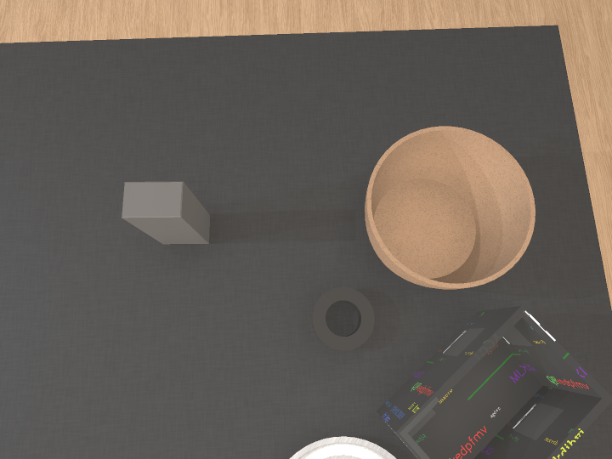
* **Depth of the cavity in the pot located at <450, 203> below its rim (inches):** 3.2
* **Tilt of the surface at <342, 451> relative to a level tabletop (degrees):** 20
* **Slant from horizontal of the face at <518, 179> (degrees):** 86
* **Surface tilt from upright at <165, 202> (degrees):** 90
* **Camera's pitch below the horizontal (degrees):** 77
